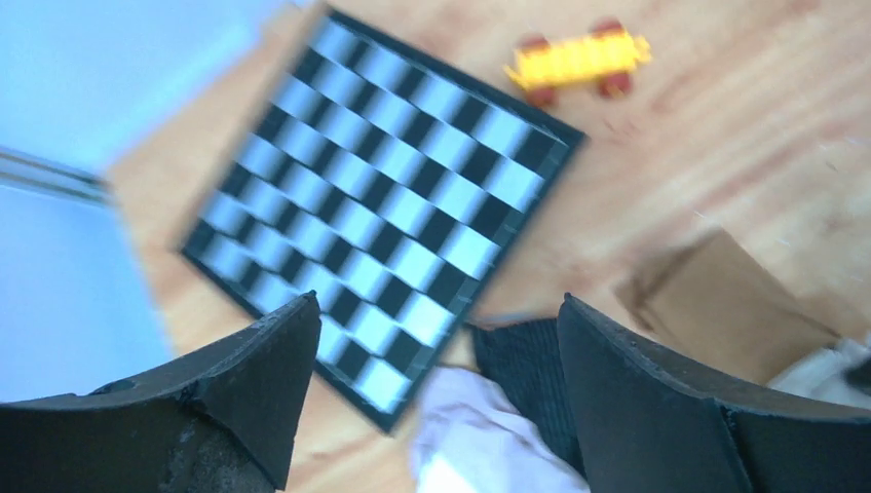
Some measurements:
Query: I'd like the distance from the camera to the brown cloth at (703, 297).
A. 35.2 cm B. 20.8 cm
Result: A
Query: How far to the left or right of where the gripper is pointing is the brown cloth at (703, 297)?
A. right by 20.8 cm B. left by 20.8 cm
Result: A
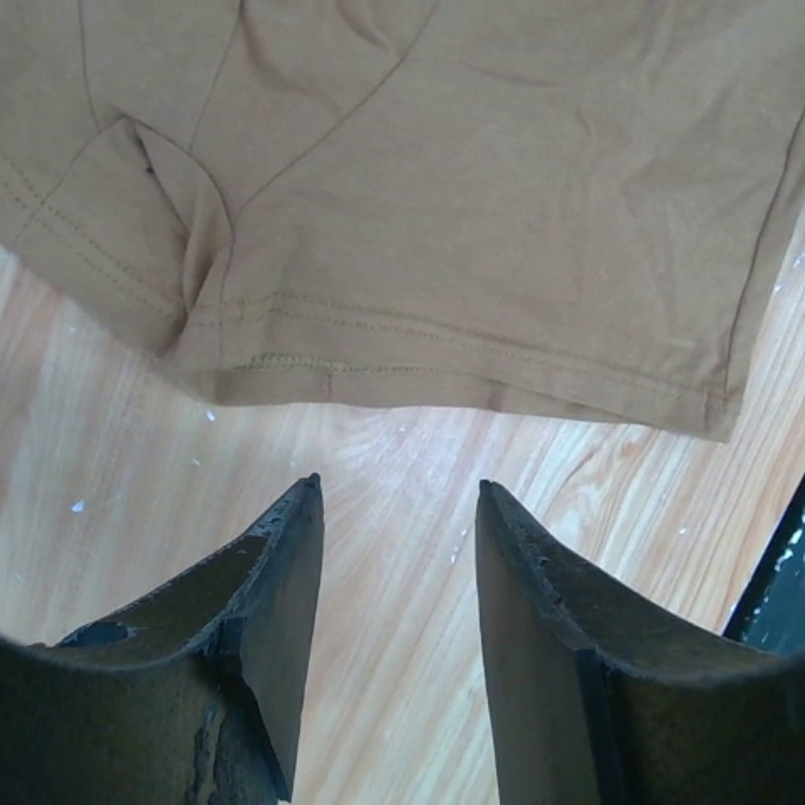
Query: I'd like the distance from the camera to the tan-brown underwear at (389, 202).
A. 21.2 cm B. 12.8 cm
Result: A
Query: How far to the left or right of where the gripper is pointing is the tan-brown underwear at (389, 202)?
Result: Left by 0.3 cm.
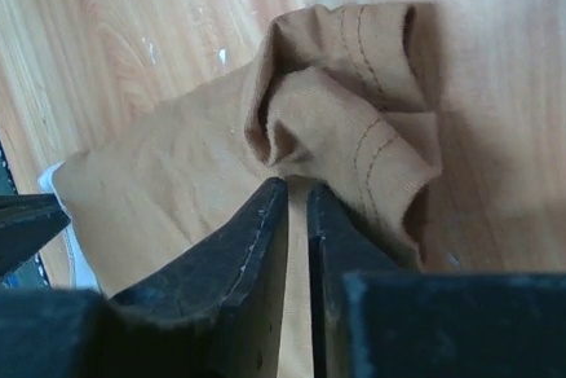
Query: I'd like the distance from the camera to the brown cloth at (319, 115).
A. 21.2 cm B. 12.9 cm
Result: B
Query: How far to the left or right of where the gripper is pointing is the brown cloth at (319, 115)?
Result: Right by 0.6 cm.
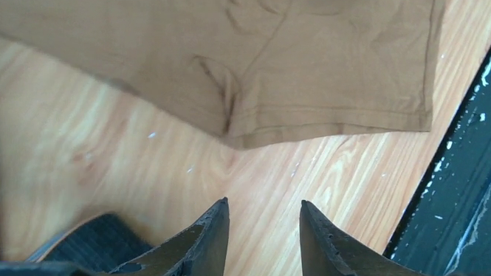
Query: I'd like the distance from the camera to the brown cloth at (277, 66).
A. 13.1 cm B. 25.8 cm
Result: B
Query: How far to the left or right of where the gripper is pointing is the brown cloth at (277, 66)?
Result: Right by 1.0 cm.
